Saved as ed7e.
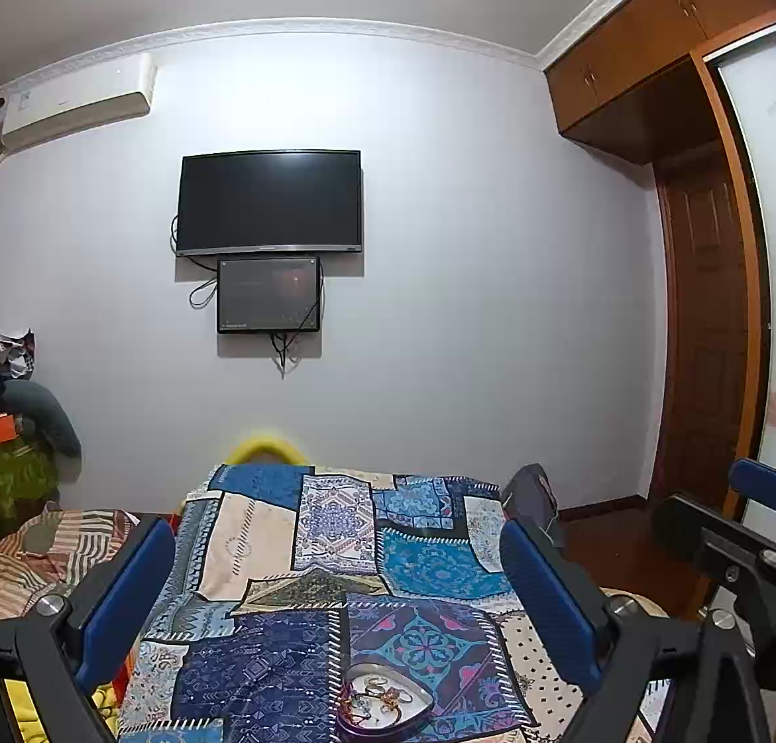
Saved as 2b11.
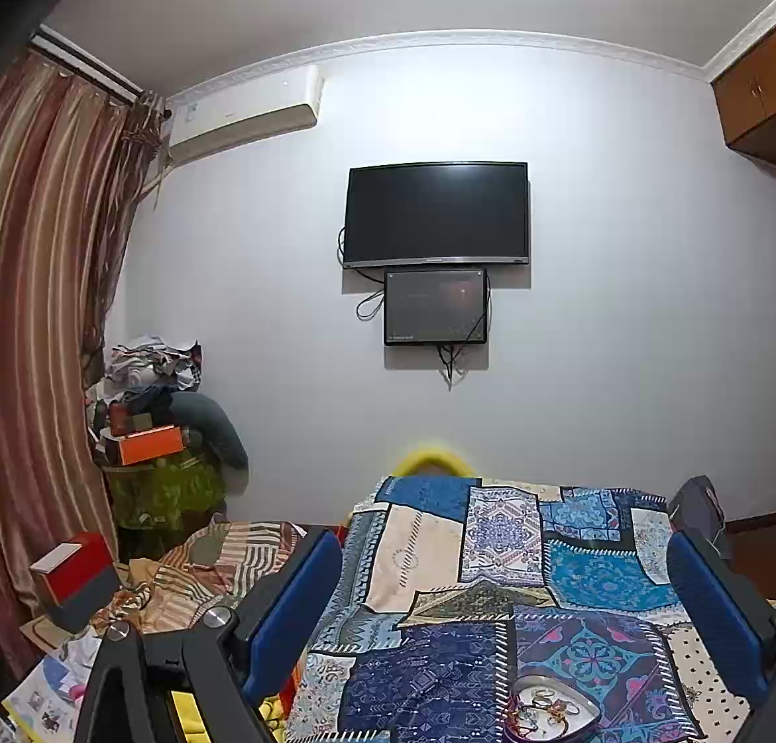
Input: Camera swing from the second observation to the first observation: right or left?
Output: right
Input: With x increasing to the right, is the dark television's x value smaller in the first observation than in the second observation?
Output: yes
